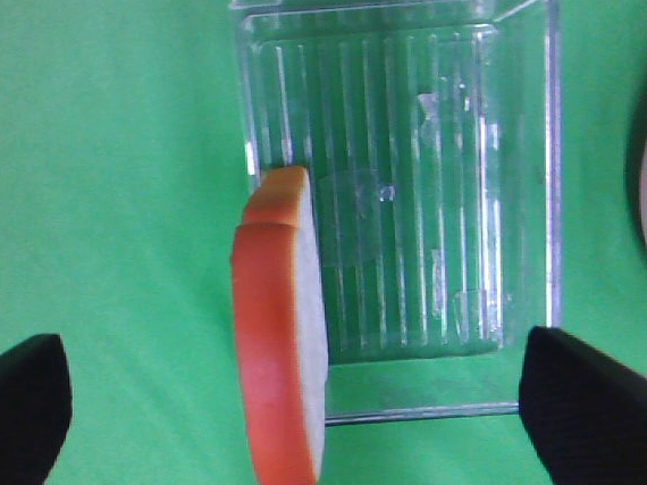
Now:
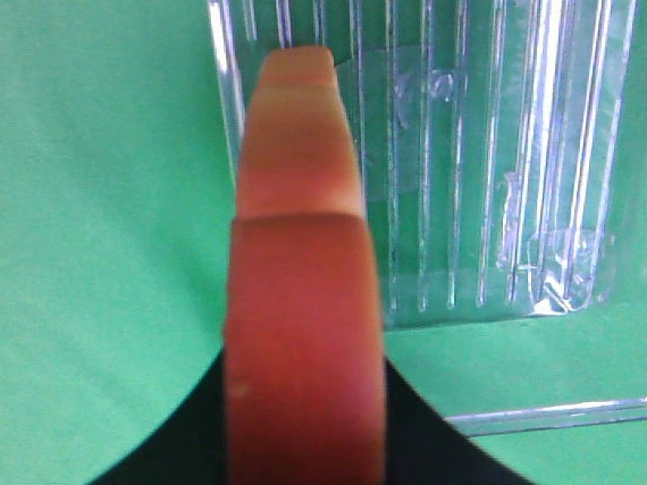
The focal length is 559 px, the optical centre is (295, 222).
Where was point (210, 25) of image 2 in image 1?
[245, 156]
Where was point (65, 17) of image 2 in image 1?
[161, 151]
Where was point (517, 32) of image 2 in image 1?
[428, 162]
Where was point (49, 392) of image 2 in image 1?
[117, 403]
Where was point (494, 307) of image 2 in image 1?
[435, 345]
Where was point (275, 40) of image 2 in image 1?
[282, 163]
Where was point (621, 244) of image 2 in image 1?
[516, 302]
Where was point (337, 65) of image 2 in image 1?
[320, 178]
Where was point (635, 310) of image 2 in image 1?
hidden
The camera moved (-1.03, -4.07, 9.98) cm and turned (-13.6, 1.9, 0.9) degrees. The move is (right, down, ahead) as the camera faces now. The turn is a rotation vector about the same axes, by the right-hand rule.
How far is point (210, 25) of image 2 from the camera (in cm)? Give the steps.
In image 1: (245, 156)
Lens distortion: small
Without the rotation = (245, 156) rotated by (13.6, -1.9, -0.9) degrees = (220, 15)
Parallax in x = 220 - 210 = 10 px
Pixels from centre = 220 - 295 = -75 px
Depth = (focal length * move right - pixels from centre * move ahead) / parallax = (559 * (-1.03) - (-75) * 9.98) / 10 = (-575.77 - (-748.5)) / 10 = 172.73 / 10 = 17.3 cm
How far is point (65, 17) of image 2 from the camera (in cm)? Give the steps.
In image 1: (161, 151)
Lens distortion: small
Without the rotation = (161, 151) rotated by (13.6, -1.9, -0.9) degrees = (130, 10)
Parallax in x = 130 - 65 = 65 px
Pixels from centre = 130 - 295 = -165 px
Depth = (focal length * move right - pixels from centre * move ahead) / parallax = (559 * (-1.03) - (-165) * 9.98) / 65 = (-575.77 - (-1646.7)) / 65 = 1070.93 / 65 = 16.5 cm
